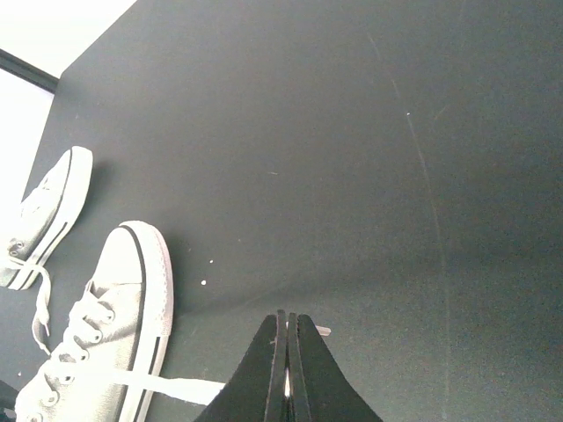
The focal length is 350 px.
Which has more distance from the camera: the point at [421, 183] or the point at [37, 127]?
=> The more distant is the point at [37, 127].
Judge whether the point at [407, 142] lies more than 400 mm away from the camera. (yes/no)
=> No
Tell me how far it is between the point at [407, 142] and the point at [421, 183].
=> Just about 27 mm.
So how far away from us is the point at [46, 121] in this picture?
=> Maybe 736 mm.
